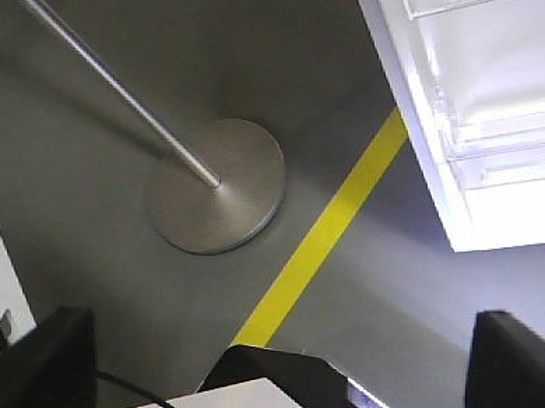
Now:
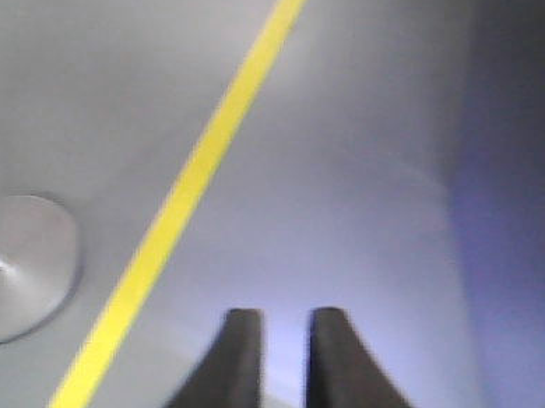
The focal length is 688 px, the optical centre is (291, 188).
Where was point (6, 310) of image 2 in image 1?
[216, 225]
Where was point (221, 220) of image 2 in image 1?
hidden
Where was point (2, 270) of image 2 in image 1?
[215, 187]
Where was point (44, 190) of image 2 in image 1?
[257, 117]
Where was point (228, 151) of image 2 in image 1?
hidden
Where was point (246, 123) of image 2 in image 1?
hidden
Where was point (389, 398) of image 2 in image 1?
on the gripper
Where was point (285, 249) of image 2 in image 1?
hidden
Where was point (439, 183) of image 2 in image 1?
out of view
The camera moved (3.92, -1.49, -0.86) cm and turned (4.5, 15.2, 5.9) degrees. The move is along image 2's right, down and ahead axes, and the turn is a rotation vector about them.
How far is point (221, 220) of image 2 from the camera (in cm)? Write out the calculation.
Same point in image 1: hidden, so can't triangulate
Estimated depth ~ 121.1 cm
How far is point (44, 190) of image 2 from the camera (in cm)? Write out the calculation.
Same point in image 1: (257, 117)
Lens distortion: small
With the camera's turn undone = (257, 117) rotated by (-4.5, -15.2, -5.9) degrees = (63, 183)
Shift in x = 63 - 44 = 19 px
Pixels from centre = 63 - 291 = -228 px
Depth = (focal length * move right - pixels from centre * move ahead) / shift = (688 * 3.92 - (-228) * (-0.86)) / 19 = (2696.96 - 196.08) / 19 = 2500.88 / 19 = 131.6 cm
